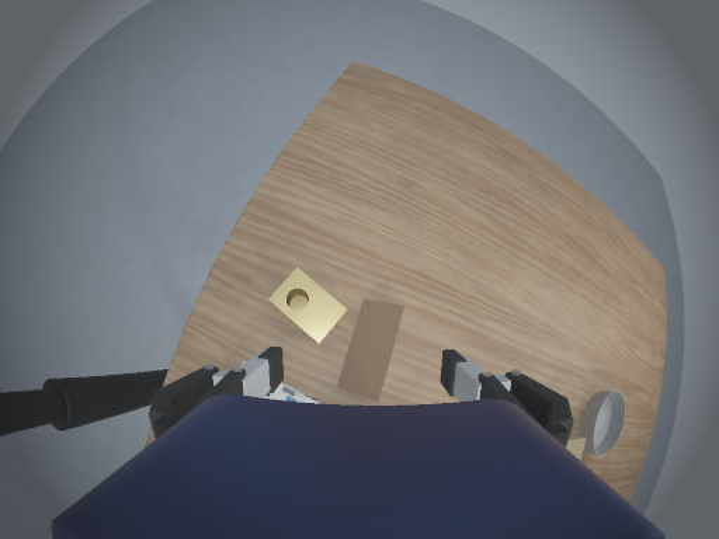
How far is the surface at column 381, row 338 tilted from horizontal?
33 deg
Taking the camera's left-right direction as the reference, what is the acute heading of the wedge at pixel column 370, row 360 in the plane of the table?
74 deg
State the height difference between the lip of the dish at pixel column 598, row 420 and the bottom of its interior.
39 mm
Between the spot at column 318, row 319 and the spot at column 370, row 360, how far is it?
90 mm
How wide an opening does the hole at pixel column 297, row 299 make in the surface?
26 mm
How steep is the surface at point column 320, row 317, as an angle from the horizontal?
0 deg
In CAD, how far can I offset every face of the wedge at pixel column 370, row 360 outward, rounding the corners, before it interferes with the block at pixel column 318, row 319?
20 mm
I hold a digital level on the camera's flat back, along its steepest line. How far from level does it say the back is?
18 deg
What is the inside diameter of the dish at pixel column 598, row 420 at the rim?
137 mm
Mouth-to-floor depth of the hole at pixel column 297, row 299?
47 mm
